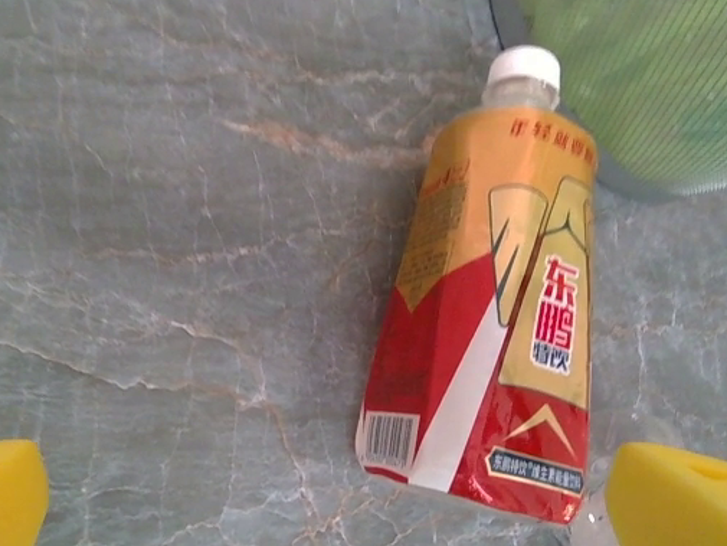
The side-to-side move that centers the gripper on the gold-and-red bottle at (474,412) is 0.044 m right.
Depth-wise, along the approach, the gold-and-red bottle lies in front of the fingers by 0.062 m.
